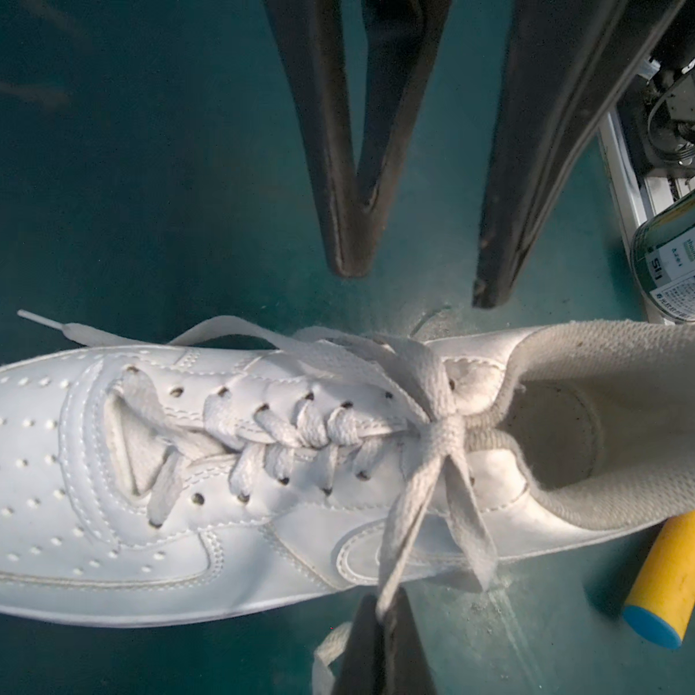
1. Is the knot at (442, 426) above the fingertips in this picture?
yes
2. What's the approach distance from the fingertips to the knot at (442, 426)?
0.02 metres
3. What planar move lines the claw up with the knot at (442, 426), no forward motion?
right: 0.02 metres; up: 0.04 metres
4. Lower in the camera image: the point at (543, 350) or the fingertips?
the fingertips
